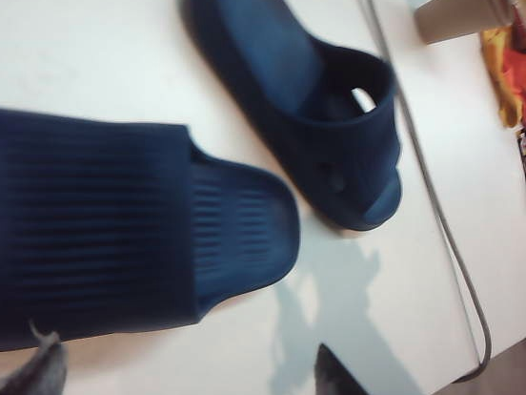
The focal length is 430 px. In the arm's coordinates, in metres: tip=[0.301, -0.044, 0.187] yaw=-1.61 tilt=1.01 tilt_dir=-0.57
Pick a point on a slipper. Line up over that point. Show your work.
Slipper: at (84, 228)
Going straight down, the gripper lands at: (28, 339)
Gap right in the picture ≈ 0.006 m
Gap up in the picture ≈ 0.043 m
Picture right, in the arm's axes = (cos(yaw), sin(yaw)) = (cos(-1.61), sin(-1.61)) = (-0.039, -0.999)
Picture up, in the arm's axes = (-sin(yaw), cos(yaw)) = (0.999, -0.039)
Move = gap right × picture right + gap up × picture up = 0.006 × (-0.039, -0.999) + 0.043 × (0.999, -0.039) = (0.043, -0.008) m
New position = tip + move = (0.301, -0.044) + (0.043, -0.008) = (0.344, -0.052) m
Length of the move = √(0.043² + (-0.008)²) = 0.044 m
Lined up to begin with (within 0.02 m)? 0.044 ≥ 0.02, so no
